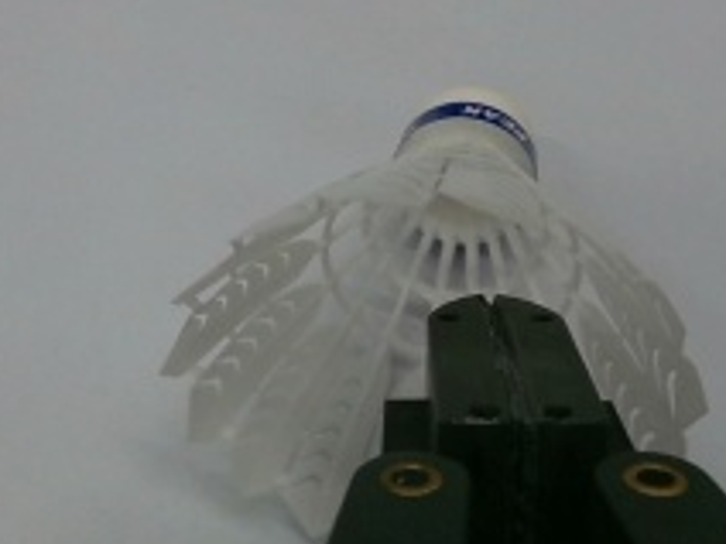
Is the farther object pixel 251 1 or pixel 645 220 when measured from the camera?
pixel 251 1

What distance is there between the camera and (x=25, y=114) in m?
0.164

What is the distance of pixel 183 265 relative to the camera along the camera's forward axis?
0.460 ft

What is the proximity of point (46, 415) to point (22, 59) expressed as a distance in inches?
3.56

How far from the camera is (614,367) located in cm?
11.3

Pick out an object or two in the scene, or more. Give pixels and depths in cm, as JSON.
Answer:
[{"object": "held shuttlecock", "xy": [440, 278], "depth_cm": 12.2}]

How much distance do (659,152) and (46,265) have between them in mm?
124

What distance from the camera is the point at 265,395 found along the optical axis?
0.109 metres

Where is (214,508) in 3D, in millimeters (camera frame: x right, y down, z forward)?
(-22, 36, 113)

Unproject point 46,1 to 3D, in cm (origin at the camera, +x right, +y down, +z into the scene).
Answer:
(-7.4, -6.4, 18.7)

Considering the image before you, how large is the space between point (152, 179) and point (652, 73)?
11.3 cm

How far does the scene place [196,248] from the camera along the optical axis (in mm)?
143

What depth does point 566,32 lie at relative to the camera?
0.587 feet

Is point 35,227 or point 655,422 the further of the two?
point 35,227

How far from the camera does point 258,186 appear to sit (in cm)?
15.1

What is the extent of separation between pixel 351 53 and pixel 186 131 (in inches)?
1.67

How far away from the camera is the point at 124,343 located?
0.430 feet
